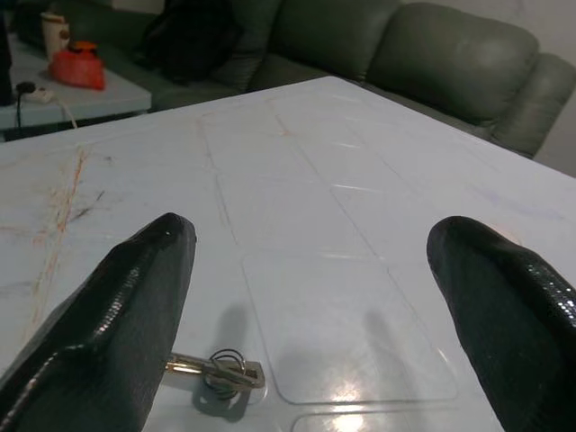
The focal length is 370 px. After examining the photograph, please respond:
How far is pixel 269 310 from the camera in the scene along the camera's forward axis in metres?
0.216

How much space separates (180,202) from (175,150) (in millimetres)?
90

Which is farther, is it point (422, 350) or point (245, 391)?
point (422, 350)

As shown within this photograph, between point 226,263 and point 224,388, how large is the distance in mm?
87

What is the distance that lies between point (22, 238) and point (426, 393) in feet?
0.814

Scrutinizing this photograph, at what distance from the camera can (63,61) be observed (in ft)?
3.390

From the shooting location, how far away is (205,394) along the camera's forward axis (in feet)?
0.545

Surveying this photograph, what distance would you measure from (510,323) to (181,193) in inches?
10.25

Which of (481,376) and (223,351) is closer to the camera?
(481,376)

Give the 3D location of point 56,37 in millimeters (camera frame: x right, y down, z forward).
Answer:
(-732, -563, 1151)

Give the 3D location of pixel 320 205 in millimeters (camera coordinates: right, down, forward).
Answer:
(31, -8, 331)

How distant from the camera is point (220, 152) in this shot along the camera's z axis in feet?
1.211

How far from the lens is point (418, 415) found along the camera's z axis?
183 mm

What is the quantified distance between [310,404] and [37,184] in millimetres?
238

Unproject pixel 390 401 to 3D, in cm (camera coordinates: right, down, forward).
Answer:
(5.3, 9.6, 18.5)

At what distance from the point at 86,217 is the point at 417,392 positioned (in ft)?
0.755

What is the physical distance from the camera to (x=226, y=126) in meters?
0.430

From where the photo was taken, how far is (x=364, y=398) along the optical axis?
183mm

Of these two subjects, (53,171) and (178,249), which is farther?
(53,171)

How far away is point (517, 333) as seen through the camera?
0.067m

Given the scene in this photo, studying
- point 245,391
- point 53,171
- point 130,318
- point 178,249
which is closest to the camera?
point 130,318

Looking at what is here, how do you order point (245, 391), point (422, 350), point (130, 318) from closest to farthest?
1. point (130, 318)
2. point (245, 391)
3. point (422, 350)

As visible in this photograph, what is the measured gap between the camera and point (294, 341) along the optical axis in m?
0.202
